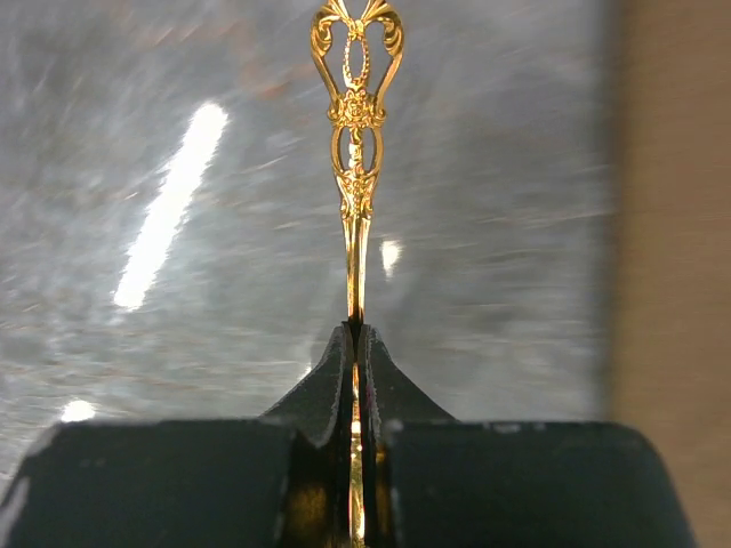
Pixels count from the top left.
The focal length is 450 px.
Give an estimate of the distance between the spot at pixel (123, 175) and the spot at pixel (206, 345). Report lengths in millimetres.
81 mm

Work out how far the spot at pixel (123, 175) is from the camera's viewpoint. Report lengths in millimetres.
183 mm

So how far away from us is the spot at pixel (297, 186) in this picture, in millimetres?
189 mm

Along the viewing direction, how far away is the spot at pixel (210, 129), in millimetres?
181 mm

